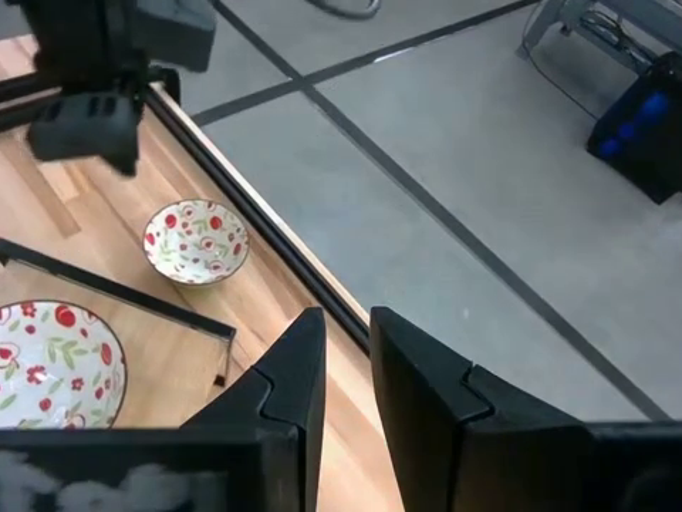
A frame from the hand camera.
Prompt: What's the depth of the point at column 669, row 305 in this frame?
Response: Roughly 79.2 in.

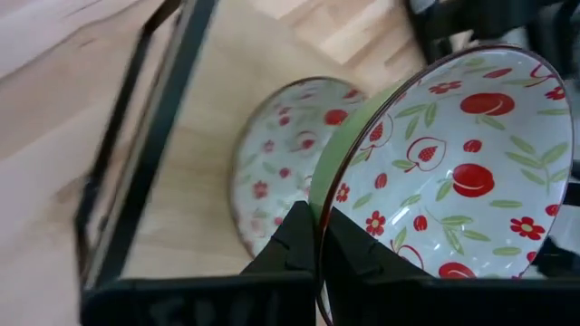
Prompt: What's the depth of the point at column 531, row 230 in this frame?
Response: Roughly 5.5 in.

